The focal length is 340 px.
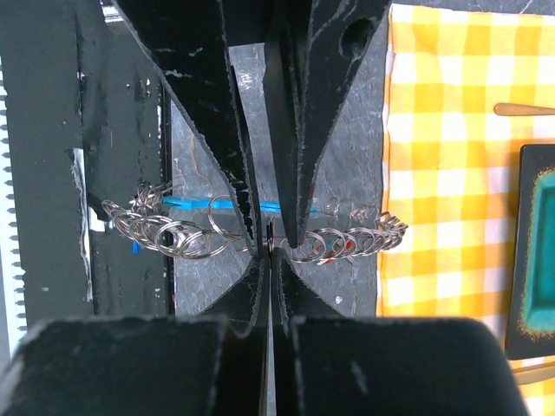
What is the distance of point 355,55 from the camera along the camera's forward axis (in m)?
0.078

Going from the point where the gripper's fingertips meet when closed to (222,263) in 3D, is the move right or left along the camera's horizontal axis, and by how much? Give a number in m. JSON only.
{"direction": "left", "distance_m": 0.045}

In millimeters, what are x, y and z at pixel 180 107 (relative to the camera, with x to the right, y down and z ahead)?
(-23, -24, 81)

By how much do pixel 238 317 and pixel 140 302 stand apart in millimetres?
245

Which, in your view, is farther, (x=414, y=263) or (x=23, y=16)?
(x=414, y=263)

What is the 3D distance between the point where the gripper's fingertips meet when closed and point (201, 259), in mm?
156

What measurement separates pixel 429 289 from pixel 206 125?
1.010ft

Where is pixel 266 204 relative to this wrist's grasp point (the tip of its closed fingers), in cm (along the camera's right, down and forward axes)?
(-0.6, -2.4, 14.4)

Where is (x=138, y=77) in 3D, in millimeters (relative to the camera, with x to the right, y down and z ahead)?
(-110, -105, 269)

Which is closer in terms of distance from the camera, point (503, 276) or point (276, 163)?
point (276, 163)

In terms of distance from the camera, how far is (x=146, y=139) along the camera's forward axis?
0.276 m

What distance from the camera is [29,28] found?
0.252 metres

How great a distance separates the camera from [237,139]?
90mm

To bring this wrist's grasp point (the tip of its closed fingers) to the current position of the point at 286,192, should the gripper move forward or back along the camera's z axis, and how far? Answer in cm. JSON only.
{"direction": "back", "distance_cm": 2.7}

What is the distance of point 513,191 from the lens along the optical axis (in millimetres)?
327

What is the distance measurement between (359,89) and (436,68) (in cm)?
7.1

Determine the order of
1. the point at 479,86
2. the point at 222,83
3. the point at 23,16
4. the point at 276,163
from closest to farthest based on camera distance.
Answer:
1. the point at 222,83
2. the point at 276,163
3. the point at 23,16
4. the point at 479,86

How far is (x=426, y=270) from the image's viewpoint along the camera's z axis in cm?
32.2

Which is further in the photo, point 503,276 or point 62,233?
point 503,276

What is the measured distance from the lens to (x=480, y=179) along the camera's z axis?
319mm

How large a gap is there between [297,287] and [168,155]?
0.217 meters

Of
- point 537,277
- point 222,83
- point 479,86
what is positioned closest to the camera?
point 222,83

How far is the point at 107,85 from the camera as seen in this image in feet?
0.872

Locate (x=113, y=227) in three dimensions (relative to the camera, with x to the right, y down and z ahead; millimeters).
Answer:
(-135, 16, 279)

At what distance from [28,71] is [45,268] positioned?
15.4cm

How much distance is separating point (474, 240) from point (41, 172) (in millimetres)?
387

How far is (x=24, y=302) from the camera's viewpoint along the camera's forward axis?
275 millimetres
